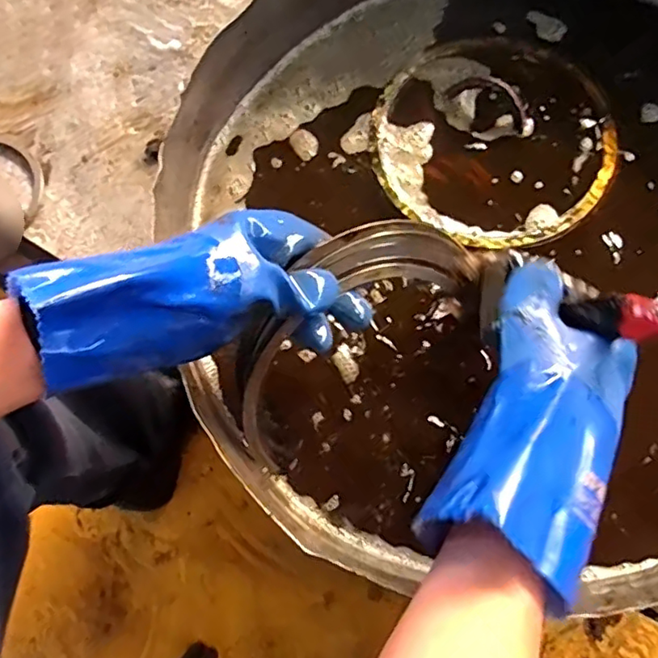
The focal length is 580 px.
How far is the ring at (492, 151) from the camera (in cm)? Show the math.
Opposite edges: (370, 144), (617, 142)
Actual span ≈ 22.8 cm
Apparent span = √((617 − 370)² + (144 − 142)²) = 247 px
Distance from the camera = focal length × actual span / apparent span = 580 × 22.8 / 247 = 53.5 cm
